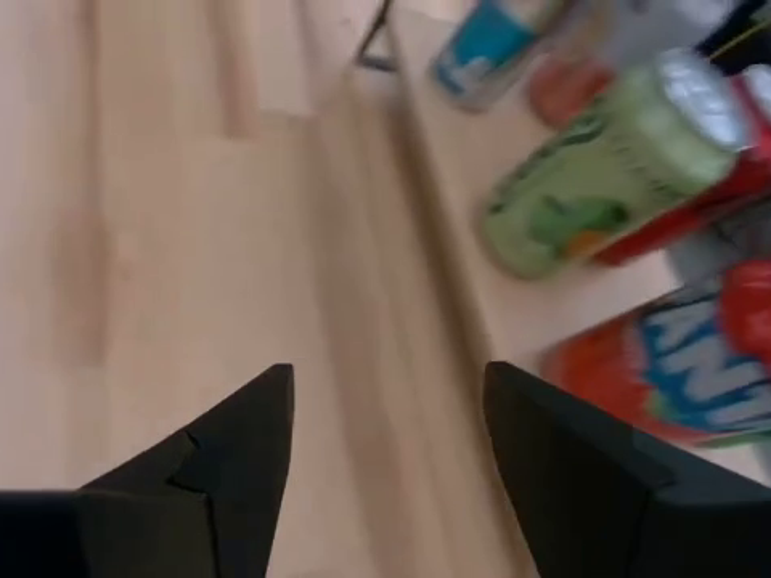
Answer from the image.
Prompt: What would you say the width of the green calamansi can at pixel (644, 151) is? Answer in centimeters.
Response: 5.9 cm

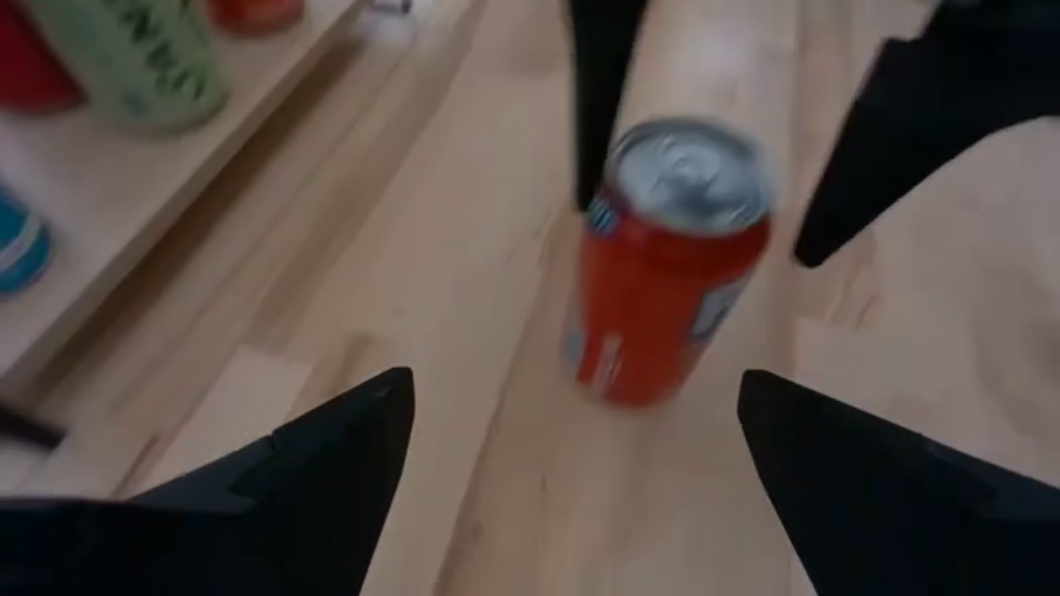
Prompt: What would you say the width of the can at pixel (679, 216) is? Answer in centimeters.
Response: 5.6 cm

